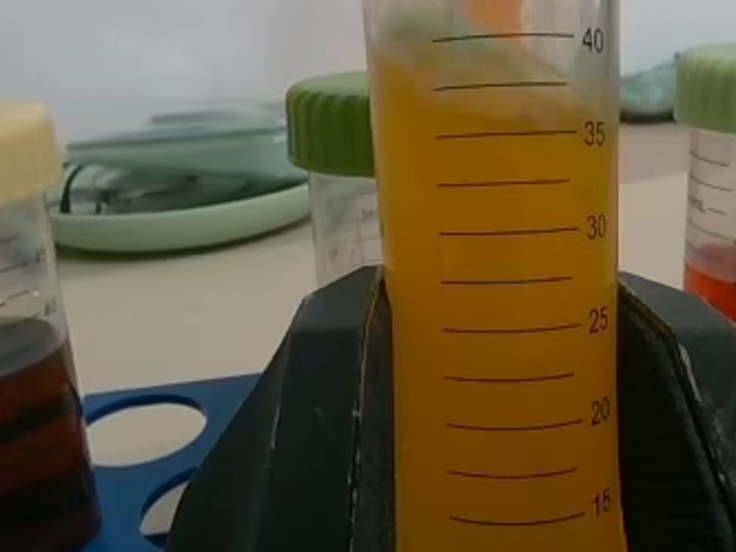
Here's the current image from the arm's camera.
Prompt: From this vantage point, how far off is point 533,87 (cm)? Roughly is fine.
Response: approximately 8 centimeters

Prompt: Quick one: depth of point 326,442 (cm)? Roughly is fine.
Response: approximately 7 centimeters

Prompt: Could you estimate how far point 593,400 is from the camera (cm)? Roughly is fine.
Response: approximately 9 centimeters

